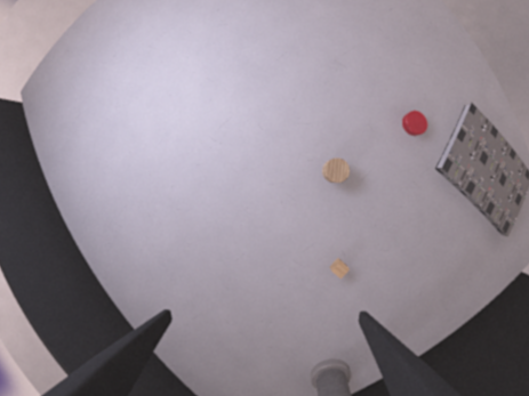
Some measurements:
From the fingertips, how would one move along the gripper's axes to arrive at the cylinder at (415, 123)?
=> 9.6 inches to the right; 7.5 inches up; 11.1 inches forward
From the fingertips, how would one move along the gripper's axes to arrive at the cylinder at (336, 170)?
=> 3.8 inches to the right; 3.8 inches up; 10.7 inches forward
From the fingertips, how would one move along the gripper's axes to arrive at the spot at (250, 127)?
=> 1.6 inches to the left; 6.9 inches up; 12.2 inches forward
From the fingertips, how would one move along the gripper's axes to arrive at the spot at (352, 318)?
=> 5.9 inches to the right; 7.2 inches down; 12.3 inches forward
